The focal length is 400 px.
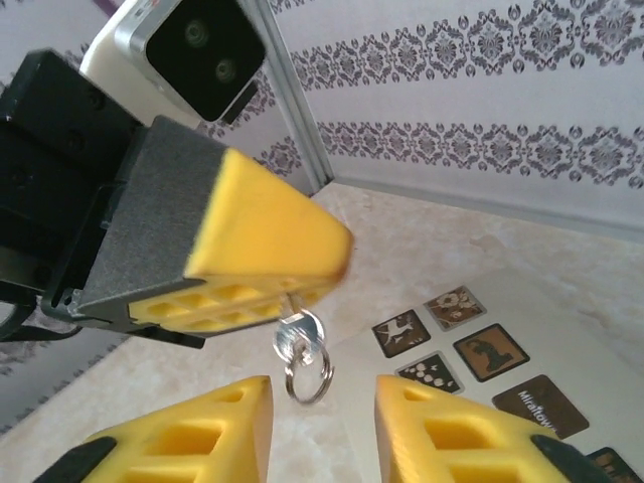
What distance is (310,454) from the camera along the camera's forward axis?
14.11 inches

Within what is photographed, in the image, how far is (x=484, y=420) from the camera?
69 millimetres

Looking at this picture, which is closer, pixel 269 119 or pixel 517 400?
pixel 517 400

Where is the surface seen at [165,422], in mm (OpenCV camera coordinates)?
(-27, 31, 69)

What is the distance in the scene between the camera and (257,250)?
0.310 feet

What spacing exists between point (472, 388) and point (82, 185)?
25.3 centimetres

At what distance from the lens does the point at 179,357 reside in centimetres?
53.1

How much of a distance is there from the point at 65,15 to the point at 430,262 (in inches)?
22.98

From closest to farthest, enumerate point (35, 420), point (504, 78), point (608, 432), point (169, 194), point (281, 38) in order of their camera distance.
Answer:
point (169, 194) < point (608, 432) < point (504, 78) < point (35, 420) < point (281, 38)

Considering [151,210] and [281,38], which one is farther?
[281,38]

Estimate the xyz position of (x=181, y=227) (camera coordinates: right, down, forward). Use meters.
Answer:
(-0.034, -0.004, 0.095)

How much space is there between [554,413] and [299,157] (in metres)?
0.672

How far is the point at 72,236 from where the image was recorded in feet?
0.383

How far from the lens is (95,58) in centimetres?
14.1

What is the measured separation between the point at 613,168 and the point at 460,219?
0.592ft

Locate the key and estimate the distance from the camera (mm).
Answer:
(299, 332), 103 mm

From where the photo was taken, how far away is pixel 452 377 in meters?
0.275

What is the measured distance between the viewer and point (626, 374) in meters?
0.235
